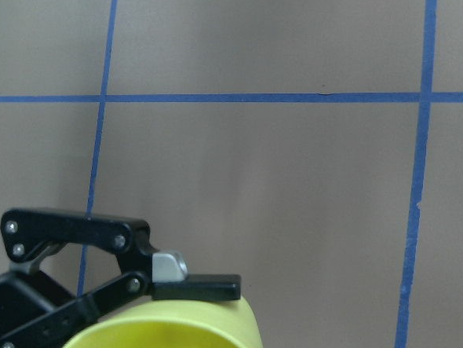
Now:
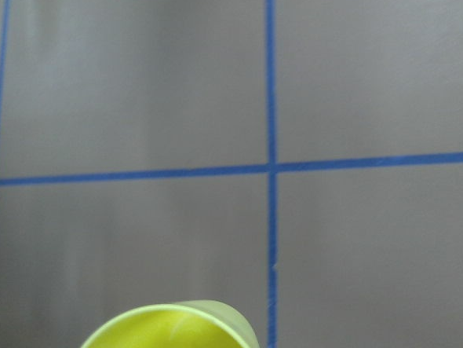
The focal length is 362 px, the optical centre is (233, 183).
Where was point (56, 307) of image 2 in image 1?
[162, 227]
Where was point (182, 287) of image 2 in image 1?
[303, 218]
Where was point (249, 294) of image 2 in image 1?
[382, 232]
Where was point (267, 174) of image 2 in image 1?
[418, 103]
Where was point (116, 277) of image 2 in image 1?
[230, 202]
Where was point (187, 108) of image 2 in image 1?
[328, 27]
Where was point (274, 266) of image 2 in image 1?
[417, 204]
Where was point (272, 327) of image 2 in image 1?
[405, 268]
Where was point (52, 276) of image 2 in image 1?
[160, 196]
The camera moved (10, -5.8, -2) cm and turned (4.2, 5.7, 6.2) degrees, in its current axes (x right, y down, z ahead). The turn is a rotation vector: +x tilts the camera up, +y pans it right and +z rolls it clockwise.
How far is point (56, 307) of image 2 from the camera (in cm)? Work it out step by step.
Same point in image 1: (162, 227)
Lens distortion: small
Corrected for the turn = (162, 227) rotated by (-4.2, -5.7, -6.2) degrees = (130, 265)
Parallax in x = 130 − 56 = 74 px
Pixels from centre = 130 − 233 = -103 px
Depth = (focal length × move right − pixels from centre × move ahead) / parallax = (362 × 10 − (-103) × (-2)) / 74 = (3620 − 206) / 74 = 3414 / 74 = 46.1 cm
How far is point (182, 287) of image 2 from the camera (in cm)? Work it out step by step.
Same point in image 1: (303, 218)
Lens distortion: small
Corrected for the turn = (303, 218) rotated by (-4.2, -5.7, -6.2) degrees = (272, 238)
Parallax in x = 272 − 182 = 90 px
Pixels from centre = 272 − 233 = 39 px
Depth = (focal length × move right − pixels from centre × move ahead) / parallax = (362 × 10 − 39 × (-2)) / 90 = (3620 − (-78)) / 90 = 3698 / 90 = 41.1 cm
